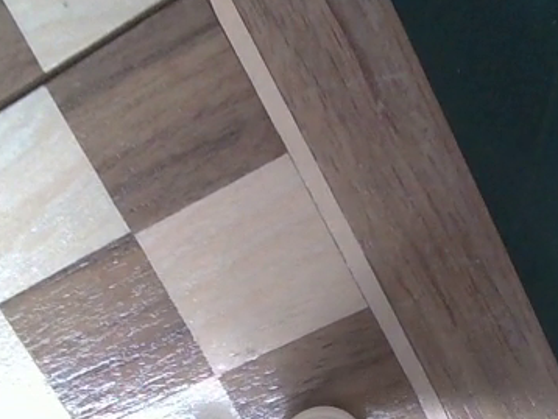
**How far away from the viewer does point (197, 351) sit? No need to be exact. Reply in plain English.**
That's 0.11 m.

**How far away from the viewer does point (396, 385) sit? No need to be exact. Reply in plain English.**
That's 0.10 m.

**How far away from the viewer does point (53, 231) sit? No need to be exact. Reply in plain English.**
That's 0.11 m.

